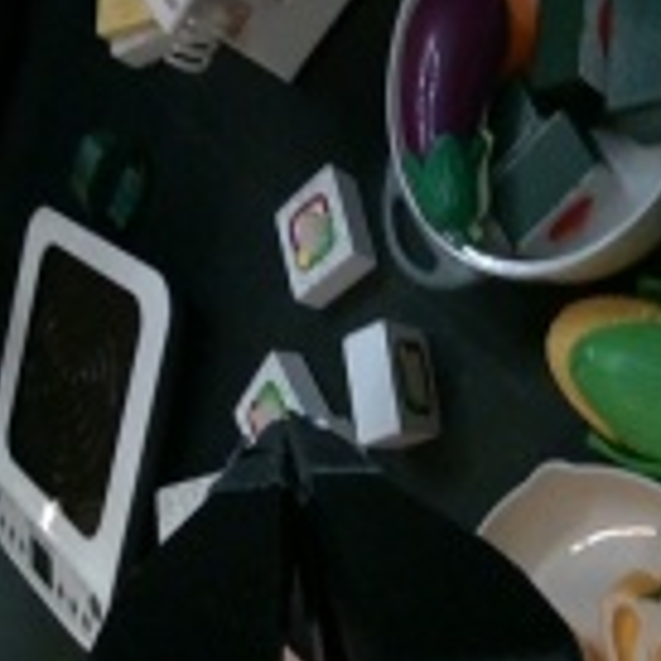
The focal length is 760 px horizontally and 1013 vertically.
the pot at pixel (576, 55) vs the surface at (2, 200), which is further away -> surface at (2, 200)
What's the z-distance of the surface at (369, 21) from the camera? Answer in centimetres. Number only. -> 36.3
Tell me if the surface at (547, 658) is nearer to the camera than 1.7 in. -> no
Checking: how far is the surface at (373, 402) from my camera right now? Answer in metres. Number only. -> 0.302
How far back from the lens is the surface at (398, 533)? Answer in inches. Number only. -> 3.8
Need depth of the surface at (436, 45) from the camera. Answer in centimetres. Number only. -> 27.1
